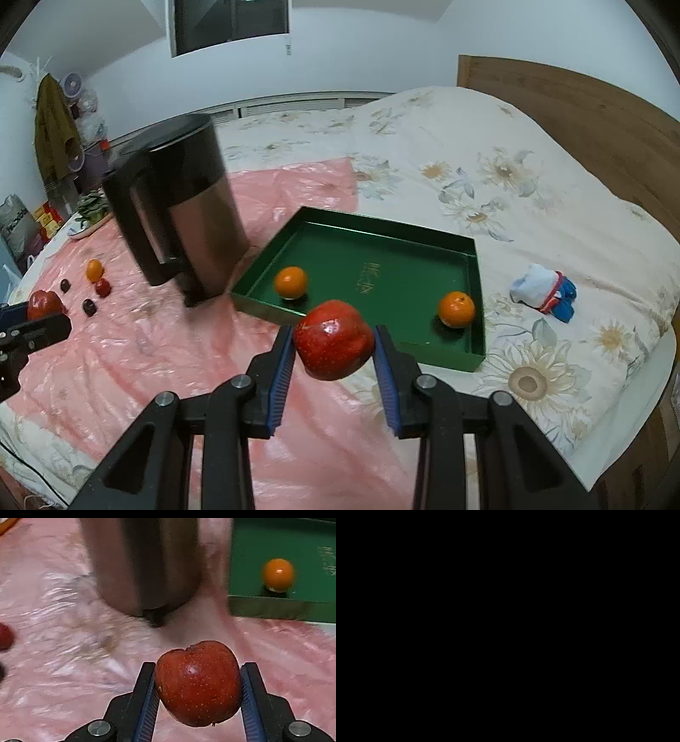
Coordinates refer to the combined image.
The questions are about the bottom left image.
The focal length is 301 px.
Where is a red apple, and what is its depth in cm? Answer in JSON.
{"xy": [198, 689], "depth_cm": 9.6}
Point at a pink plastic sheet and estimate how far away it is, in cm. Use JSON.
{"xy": [59, 617], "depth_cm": 33.4}
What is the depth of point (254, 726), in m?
0.084
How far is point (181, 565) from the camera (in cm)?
32.1
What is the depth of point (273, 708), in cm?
8.6
